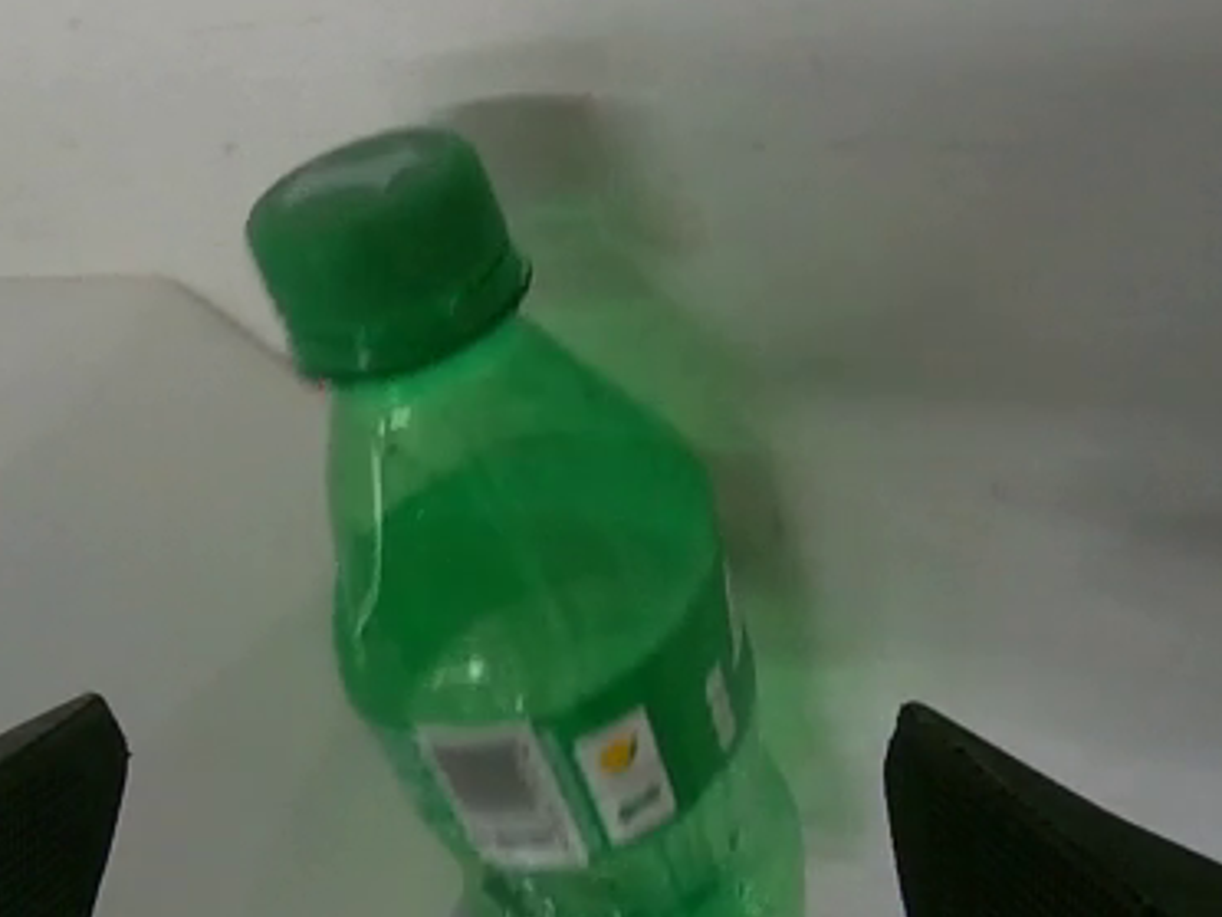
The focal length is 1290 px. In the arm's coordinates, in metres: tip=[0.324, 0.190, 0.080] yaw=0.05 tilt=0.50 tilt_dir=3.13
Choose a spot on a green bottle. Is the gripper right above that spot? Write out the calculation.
Green bottle: at (560, 662)
Spot straight below the gripper: (647, 515)
Gap right in the picture ≈ -0.003 m
Gap up in the picture ≈ -0.013 m
Picture right, in the arm's axes = (cos(yaw), sin(yaw)) = (cos(0.05), sin(0.05)) = (0.999, 0.050)
Picture up, in the arm's axes = (-sin(yaw), cos(yaw)) = (-0.050, 0.999)
Move = gap right · picture right + gap up · picture up = -0.003 · (0.999, 0.050) + (-0.013) · (-0.050, 0.999) = (-0.002, -0.013) m
Target = tip + move = (0.324, 0.190) + (-0.002, -0.013) = (0.322, 0.177) m
Length of the move = √((-0.002)² + (-0.013)²) = 0.013 m
Lined up (within 0.02 m)? 0.013 < 0.02, so yes
